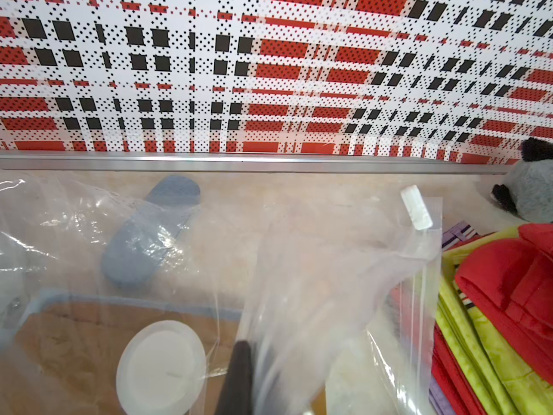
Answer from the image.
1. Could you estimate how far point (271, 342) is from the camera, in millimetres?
about 81 mm
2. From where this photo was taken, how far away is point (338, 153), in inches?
about 23.2 in
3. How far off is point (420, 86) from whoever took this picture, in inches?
about 20.1 in
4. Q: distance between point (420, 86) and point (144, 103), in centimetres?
about 45.8 cm
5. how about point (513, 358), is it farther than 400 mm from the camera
no
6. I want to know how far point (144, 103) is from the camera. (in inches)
about 16.5 in
